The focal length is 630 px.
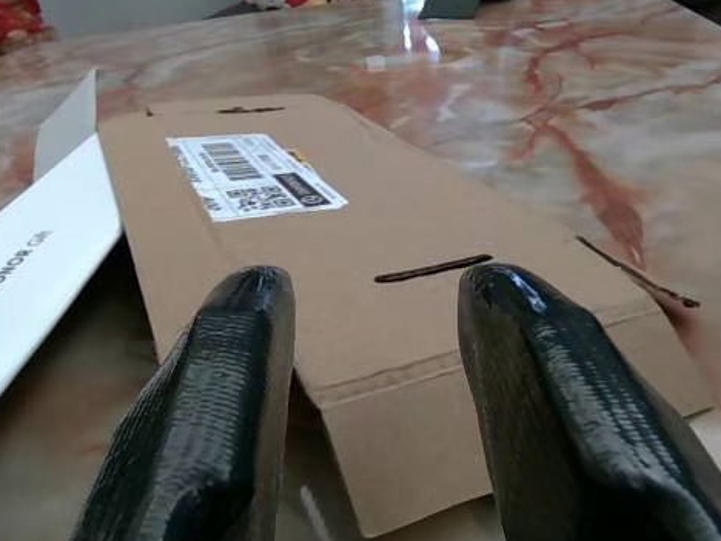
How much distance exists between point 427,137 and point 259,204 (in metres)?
0.156

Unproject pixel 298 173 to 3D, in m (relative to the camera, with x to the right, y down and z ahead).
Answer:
(-0.026, -0.040, 0.257)

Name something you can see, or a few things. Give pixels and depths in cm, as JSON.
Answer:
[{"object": "cardboard", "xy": [387, 259], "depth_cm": 19.1}]

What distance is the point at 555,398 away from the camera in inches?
2.57

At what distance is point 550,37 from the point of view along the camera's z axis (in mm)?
518

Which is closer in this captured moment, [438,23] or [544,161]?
[544,161]

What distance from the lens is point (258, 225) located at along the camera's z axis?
20.9 cm

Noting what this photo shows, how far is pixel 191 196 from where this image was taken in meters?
0.230

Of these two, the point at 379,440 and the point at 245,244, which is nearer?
the point at 379,440

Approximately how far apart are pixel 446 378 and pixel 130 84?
21.03 inches

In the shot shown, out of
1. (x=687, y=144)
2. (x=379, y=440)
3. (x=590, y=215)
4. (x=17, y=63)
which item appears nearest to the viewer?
(x=379, y=440)

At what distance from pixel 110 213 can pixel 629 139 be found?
0.252 meters

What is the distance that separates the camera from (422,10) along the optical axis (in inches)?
25.67

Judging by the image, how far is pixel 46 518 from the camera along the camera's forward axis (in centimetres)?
16.1

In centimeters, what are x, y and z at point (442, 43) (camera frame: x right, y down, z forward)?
(7.2, -19.9, 54.3)

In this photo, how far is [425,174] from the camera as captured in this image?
0.257m

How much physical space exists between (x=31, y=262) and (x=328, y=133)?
154mm

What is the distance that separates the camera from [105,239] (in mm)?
215
